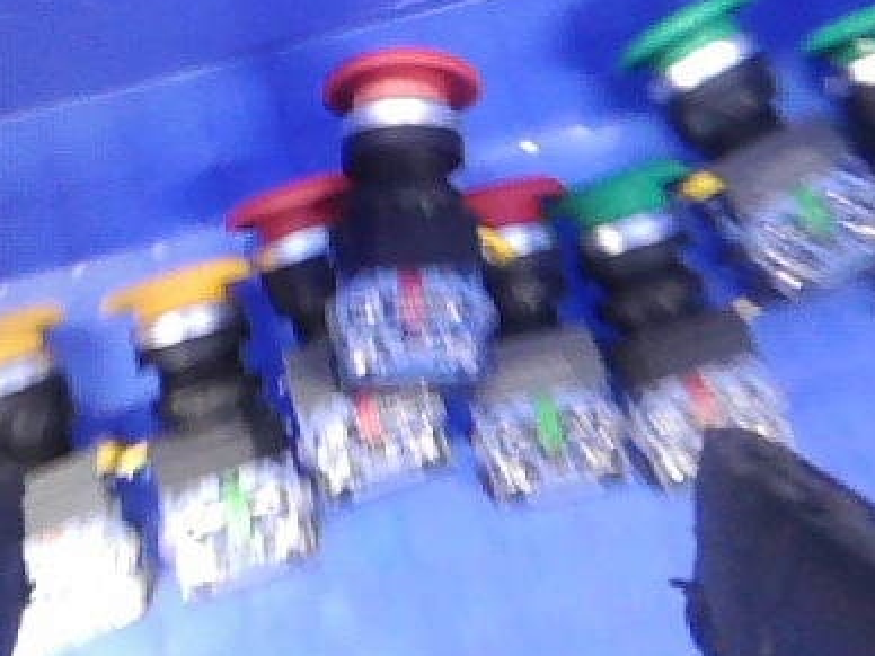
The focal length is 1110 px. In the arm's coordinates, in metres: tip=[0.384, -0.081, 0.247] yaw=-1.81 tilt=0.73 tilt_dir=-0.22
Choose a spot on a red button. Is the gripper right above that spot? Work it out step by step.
Red button: at (301, 204)
Going straight down, the gripper lands at: (325, 643)
Offset right in the image ≈ -0.009 m
Offset up in the image ≈ 0.098 m
Image right, in the arm's axes = (cos(yaw), sin(yaw)) = (cos(-1.81), sin(-1.81)) = (-0.237, -0.972)
Image up, in the arm's axes = (-sin(yaw), cos(yaw)) = (0.972, -0.237)
Move = offset right × image right + offset up × image up = -0.009 × (-0.237, -0.972) + 0.098 × (0.972, -0.237) = (0.097, -0.014) m
Goal = tip + move = (0.384, -0.081) + (0.097, -0.014) = (0.481, -0.095) m
Distance to move = √(0.097² + (-0.014)²) = 0.098 m
Lined up (within 0.02 m)? 0.098 ≥ 0.02, so no
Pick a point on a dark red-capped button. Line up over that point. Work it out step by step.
Dark red-capped button: at (384, 73)
Going straight down, the gripper lands at: (325, 643)
Offset right in the image ≈ 0.009 m
Offset up in the image ≈ 0.120 m
Image right, in the arm's axes = (cos(yaw), sin(yaw)) = (cos(-1.81), sin(-1.81)) = (-0.237, -0.972)
Image up, in the arm's axes = (-sin(yaw), cos(yaw)) = (0.972, -0.237)
Move = offset right × image right + offset up × image up = 0.009 × (-0.237, -0.972) + 0.120 × (0.972, -0.237) = (0.115, -0.037) m
Goal = tip + move = (0.384, -0.081) + (0.115, -0.037) = (0.499, -0.118) m
Distance to move = √(0.115² + (-0.037)²) = 0.121 m
Lined up before moving (within 0.02 m)? 0.121 ≥ 0.02, so no
